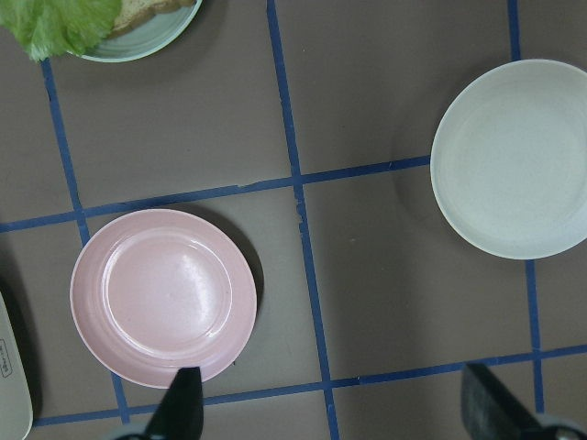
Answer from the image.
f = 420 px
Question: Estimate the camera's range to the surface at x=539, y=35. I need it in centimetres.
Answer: 43.7 cm

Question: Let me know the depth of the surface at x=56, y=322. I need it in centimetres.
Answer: 49.4 cm

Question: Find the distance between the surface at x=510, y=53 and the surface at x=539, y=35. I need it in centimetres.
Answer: 3.5 cm

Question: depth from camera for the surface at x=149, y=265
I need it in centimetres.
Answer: 48.0 cm

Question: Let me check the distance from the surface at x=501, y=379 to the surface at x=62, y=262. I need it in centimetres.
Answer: 52.4 cm

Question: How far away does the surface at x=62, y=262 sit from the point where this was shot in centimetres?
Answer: 48.3 cm

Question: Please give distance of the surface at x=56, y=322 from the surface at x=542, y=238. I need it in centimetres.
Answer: 55.5 cm

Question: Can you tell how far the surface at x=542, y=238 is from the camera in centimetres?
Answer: 45.5 cm

